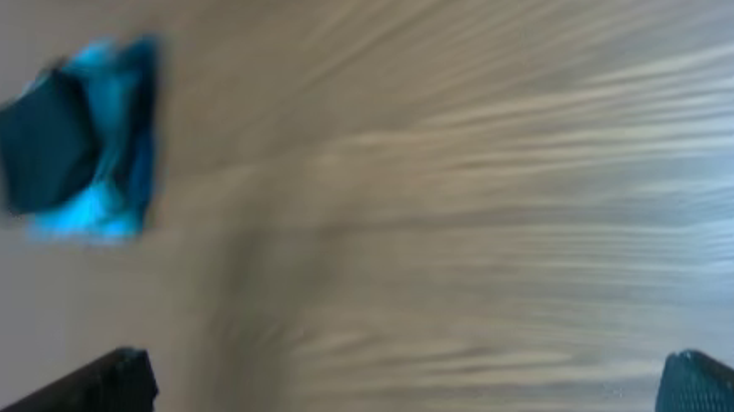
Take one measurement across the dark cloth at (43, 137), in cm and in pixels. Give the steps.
Physical size ≈ 15.3 cm
Edge pixels: (32, 89), (59, 205)
Size in the image = √((59 − 32)² + (205 − 89)²) = 119 px
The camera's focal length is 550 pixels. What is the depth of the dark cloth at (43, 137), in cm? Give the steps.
Depth = focal length × physical size ÷ size in the image = 550 × 15.3 ÷ 119 = 70.7 cm
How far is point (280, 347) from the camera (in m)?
0.52
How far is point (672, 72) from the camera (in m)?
0.30
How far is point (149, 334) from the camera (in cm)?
70.7
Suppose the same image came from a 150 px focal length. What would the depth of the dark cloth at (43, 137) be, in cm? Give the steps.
Depth = focal length × physical size ÷ size in the image = 150 × 15.3 ÷ 119 = 19.3 cm
